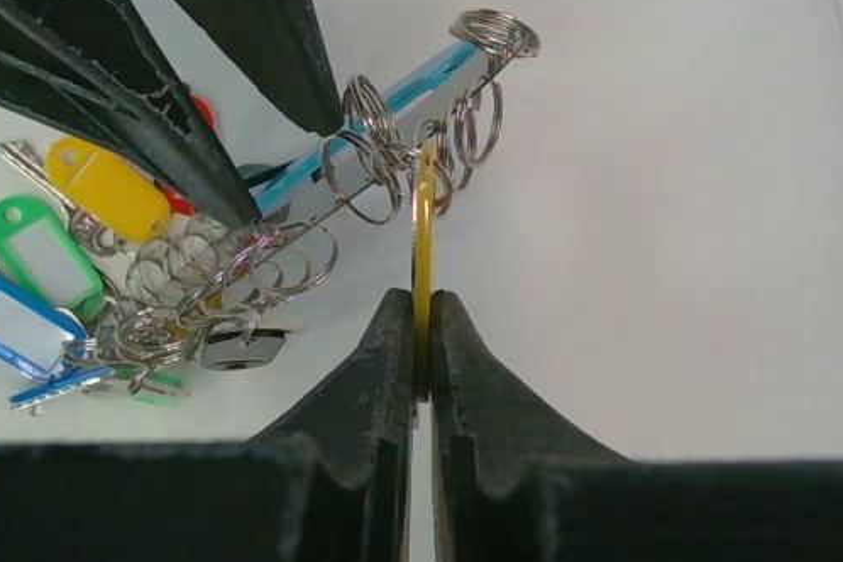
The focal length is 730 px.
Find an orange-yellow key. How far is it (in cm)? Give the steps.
Position in the image: (88, 170)
Opposite edges: (50, 148), (167, 229)
Apparent span = √((167 − 50)² + (229 − 148)²) = 142 px
Actual span ≈ 4.9 cm
Distance = focal length × actual span / apparent span = 730 × 4.9 / 142 = 25.2 cm
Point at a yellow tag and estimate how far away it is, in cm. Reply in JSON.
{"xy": [422, 356], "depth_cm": 11.3}
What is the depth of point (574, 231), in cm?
40.0
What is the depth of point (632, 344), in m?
0.413
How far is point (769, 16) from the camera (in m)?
0.534
